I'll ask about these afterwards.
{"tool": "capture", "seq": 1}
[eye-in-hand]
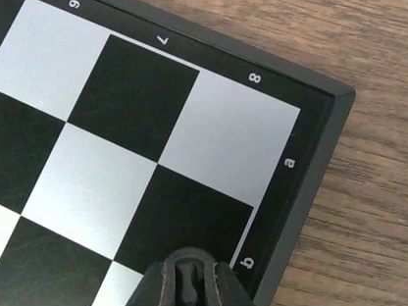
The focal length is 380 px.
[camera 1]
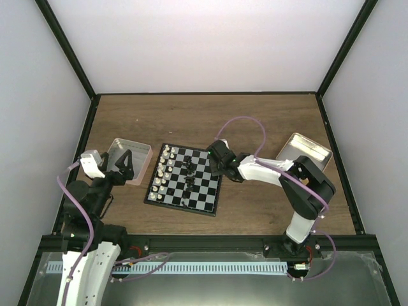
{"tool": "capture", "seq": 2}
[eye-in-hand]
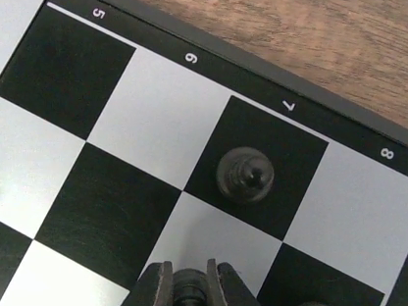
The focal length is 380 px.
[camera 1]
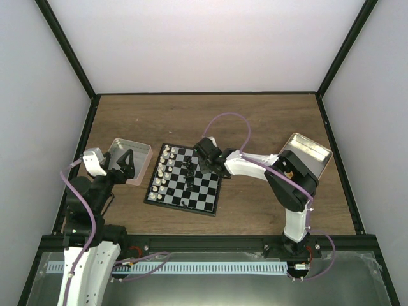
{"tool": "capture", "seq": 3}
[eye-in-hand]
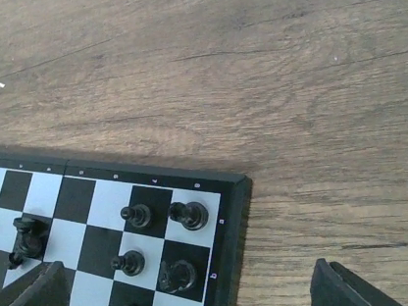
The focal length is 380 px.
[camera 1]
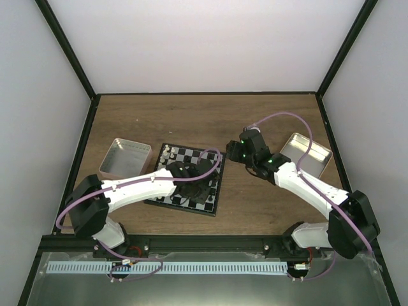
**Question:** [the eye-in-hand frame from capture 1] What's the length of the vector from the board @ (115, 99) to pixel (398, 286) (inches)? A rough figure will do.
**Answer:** 4

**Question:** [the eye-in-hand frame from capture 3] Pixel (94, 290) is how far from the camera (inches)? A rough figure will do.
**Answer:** 10

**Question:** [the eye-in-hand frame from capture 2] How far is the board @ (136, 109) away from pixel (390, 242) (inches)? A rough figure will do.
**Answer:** 3

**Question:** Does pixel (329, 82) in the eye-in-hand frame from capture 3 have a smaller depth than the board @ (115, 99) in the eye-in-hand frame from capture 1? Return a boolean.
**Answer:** false

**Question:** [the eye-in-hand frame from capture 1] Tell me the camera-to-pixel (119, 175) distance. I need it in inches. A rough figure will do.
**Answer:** 5

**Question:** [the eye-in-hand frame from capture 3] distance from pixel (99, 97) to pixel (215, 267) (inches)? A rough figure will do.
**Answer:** 7

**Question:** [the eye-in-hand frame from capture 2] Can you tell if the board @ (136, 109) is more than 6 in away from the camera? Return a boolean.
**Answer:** false

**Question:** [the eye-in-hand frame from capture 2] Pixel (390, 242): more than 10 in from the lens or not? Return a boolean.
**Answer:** false

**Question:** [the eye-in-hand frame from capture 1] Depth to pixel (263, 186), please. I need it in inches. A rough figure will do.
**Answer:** 5

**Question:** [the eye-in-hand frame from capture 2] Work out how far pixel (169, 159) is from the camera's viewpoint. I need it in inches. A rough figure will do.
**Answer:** 4

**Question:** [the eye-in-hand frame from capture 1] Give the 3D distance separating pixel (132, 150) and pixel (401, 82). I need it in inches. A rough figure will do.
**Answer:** 4

